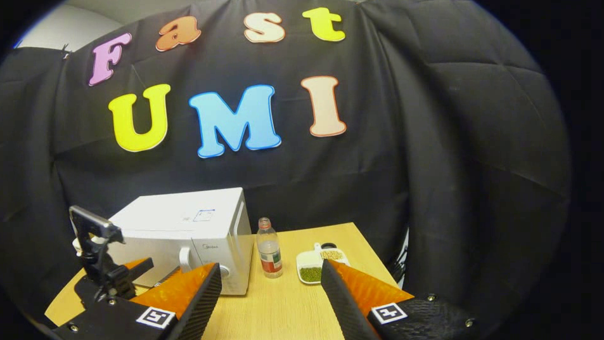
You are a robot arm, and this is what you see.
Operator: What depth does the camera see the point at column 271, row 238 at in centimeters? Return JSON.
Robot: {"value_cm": 47.5}
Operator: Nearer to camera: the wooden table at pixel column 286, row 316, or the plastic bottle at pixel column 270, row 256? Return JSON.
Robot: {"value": "wooden table"}
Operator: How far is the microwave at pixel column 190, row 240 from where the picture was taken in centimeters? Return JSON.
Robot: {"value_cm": 34.3}
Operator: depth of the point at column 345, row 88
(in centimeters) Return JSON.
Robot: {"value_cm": 80.7}
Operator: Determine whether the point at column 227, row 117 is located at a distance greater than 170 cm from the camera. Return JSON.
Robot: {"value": false}
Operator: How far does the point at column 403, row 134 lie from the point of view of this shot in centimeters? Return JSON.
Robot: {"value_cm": 76.9}
